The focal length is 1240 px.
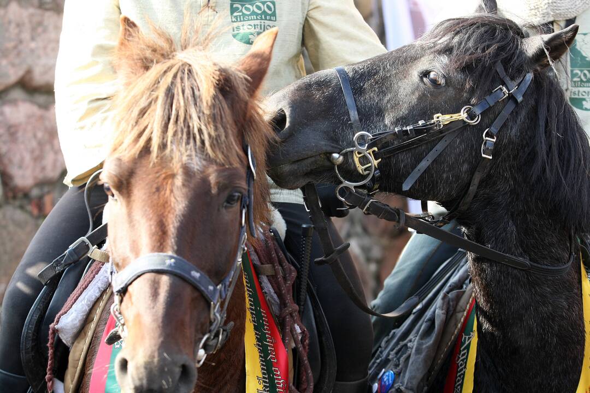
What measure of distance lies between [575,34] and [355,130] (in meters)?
0.79

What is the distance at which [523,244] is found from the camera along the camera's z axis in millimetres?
4336

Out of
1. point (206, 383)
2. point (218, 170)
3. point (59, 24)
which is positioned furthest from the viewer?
point (59, 24)

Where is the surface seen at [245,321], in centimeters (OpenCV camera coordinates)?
(-16, 41, 405)

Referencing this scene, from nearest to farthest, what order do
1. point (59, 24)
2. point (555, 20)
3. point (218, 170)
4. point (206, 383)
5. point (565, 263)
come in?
point (218, 170) → point (206, 383) → point (565, 263) → point (555, 20) → point (59, 24)

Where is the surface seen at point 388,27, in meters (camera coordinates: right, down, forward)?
(0.76, -1.37, 10.07)

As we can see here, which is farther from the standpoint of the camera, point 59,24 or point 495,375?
point 59,24

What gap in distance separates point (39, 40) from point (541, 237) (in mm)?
5594

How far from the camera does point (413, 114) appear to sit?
4211 mm

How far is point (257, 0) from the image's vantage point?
534 centimetres

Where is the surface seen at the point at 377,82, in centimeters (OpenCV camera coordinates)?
(29, -40, 435)

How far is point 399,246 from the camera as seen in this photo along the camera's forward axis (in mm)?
12984

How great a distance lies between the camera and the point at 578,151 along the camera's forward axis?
438cm

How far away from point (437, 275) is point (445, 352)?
102 cm

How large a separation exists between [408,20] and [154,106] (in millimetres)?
6829

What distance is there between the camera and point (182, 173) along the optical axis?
309 cm

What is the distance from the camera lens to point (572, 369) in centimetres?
446

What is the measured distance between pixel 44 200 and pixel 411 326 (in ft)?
13.9

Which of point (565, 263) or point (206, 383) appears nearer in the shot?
point (206, 383)

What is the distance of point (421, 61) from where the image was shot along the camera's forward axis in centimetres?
432

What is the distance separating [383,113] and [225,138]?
115cm

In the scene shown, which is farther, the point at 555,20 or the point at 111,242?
the point at 555,20

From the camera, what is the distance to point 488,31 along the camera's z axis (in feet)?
14.4
